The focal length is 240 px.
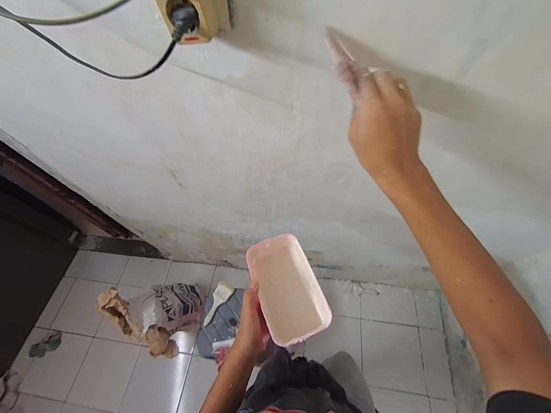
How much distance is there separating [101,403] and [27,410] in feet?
1.146

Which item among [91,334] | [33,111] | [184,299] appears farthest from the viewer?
[91,334]

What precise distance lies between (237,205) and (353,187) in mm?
376

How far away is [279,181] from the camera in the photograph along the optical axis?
25.77 inches

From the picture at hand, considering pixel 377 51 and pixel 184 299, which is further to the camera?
pixel 184 299

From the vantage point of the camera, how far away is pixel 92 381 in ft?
4.131

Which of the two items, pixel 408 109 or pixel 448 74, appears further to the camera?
pixel 448 74

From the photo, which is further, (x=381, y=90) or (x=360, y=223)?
(x=360, y=223)

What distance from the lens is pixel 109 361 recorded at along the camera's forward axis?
131.0 centimetres

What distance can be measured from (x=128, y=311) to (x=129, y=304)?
0.108 ft

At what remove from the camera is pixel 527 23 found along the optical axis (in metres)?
0.294

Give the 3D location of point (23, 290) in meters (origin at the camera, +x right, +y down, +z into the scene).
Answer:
(-1.512, 0.506, 1.451)

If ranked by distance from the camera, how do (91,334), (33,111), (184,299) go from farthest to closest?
(91,334) > (184,299) > (33,111)

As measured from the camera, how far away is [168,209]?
926 mm

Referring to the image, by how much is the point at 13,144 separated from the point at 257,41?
79.7 centimetres

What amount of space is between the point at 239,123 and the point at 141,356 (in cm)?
144.5

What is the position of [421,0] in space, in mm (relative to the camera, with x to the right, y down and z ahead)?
(177, -249, 292)

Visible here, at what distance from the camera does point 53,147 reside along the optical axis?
0.684 m

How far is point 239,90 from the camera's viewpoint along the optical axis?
438 millimetres

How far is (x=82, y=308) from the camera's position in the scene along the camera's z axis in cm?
147.1

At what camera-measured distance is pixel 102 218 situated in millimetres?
1516

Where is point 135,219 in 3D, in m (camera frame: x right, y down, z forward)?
(-0.607, 0.055, 1.050)

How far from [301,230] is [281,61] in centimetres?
63.0
